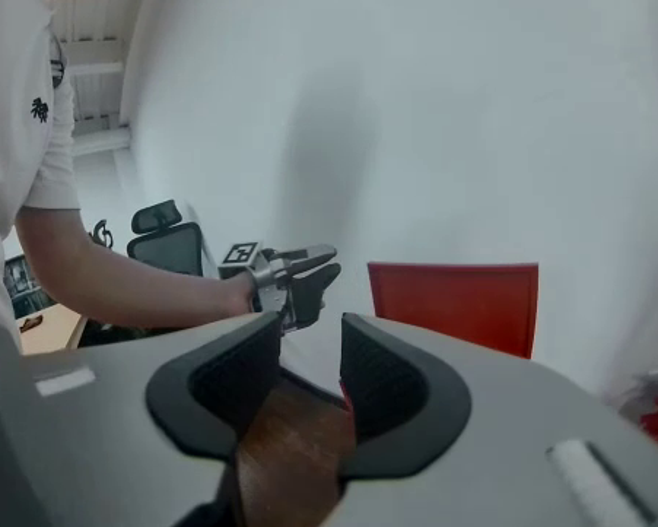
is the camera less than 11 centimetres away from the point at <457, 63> no
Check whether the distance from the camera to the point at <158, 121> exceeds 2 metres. no
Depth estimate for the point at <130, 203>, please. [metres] It's 1.894 metres away.
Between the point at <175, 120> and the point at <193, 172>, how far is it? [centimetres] Roughly 32.4 centimetres.
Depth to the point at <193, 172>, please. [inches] Depth: 32.9 inches.
